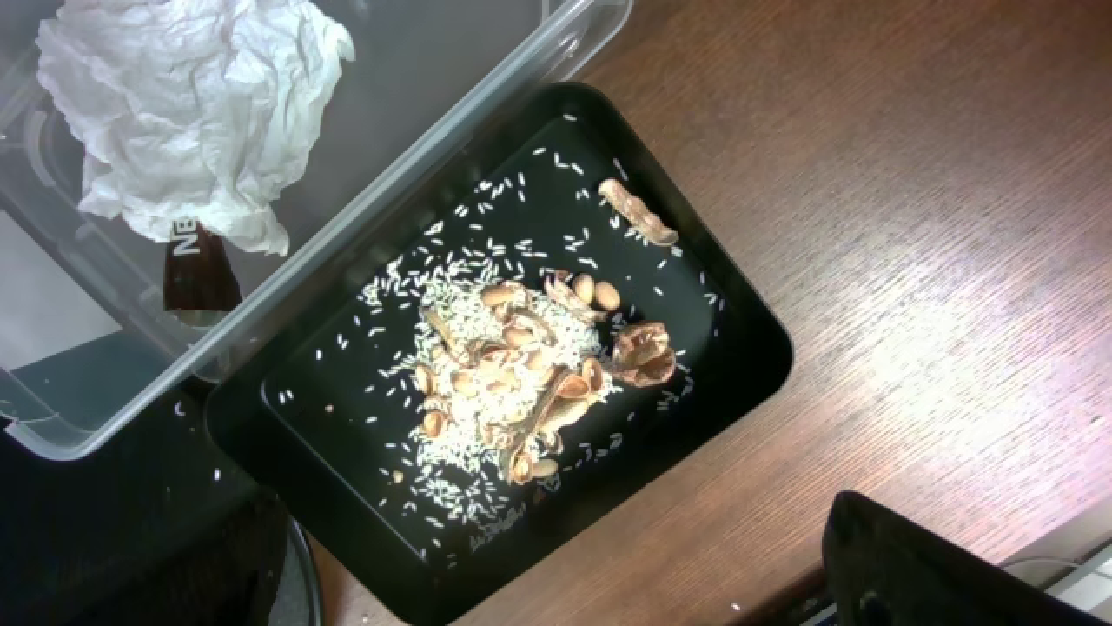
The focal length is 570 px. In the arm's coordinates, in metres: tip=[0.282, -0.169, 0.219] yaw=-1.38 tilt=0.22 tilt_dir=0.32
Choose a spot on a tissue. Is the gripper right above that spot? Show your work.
Tissue: at (186, 80)
Going straight down, the gripper lands at: (564, 289)
Error right in the picture ≈ -0.162 m
Error up in the picture ≈ 0.100 m
Picture right, in the arm's axes = (cos(yaw), sin(yaw)) = (cos(-1.38), sin(-1.38)) = (0.190, -0.982)
Picture up, in the arm's axes = (-sin(yaw), cos(yaw)) = (0.982, 0.190)
Move = error right * picture right + error up * picture up = -0.162 * (0.190, -0.982) + 0.100 * (0.982, 0.190) = (0.067, 0.178) m
New position = tip + move = (0.282, -0.169) + (0.067, 0.178) = (0.349, 0.009) m
Length of the move = sqrt(0.067^2 + 0.178^2) = 0.190 m
Lined up (within 0.02 m)? 0.190 >= 0.02, so no
